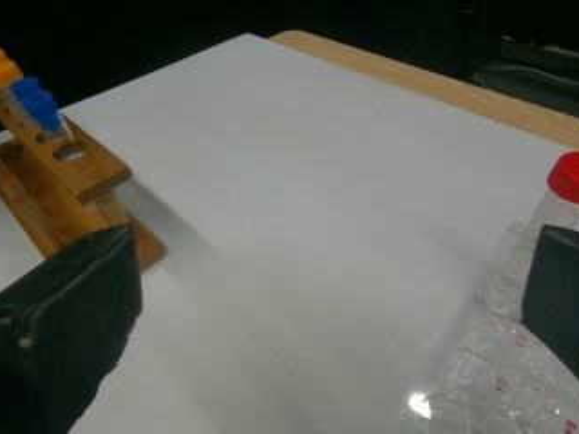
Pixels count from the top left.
Query: Does the gap between the lens and the spot at pixel (205, 283) exceed 20 inches?
Result: no
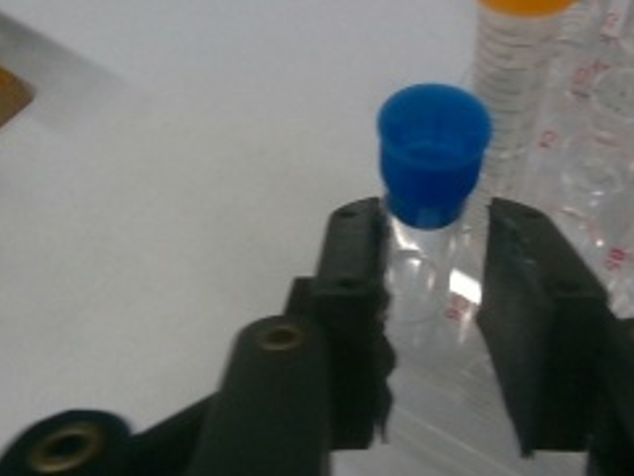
Query: Does the gap between the lens and the blue-capped tube located at (427, 185) exceed 6 inches?
Result: no
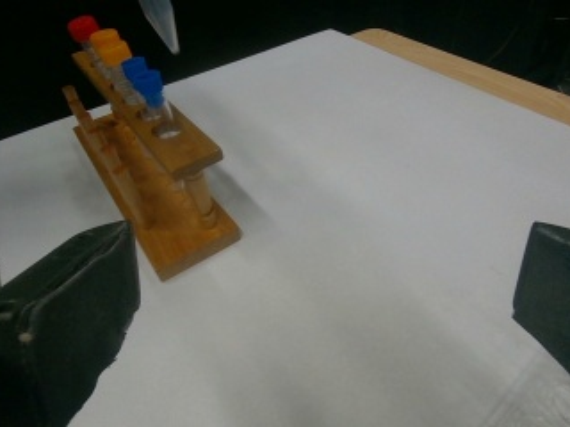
Query: Does the gap between the lens and the spot at pixel (447, 404) exceed 20 inches?
Result: no
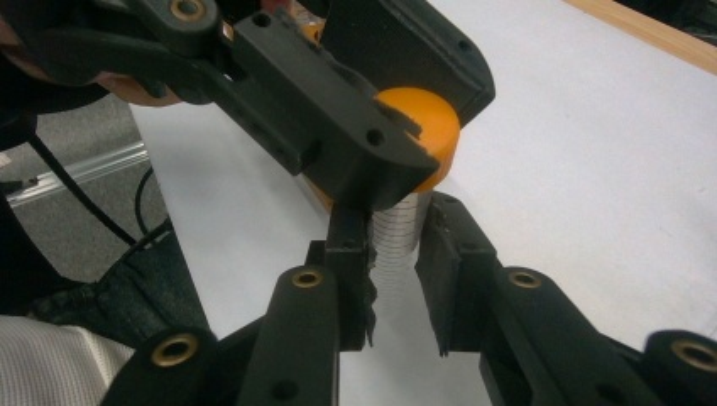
Query: Does the gap between the lens and the tube located at (398, 229) exceed 5 inches?
Result: no
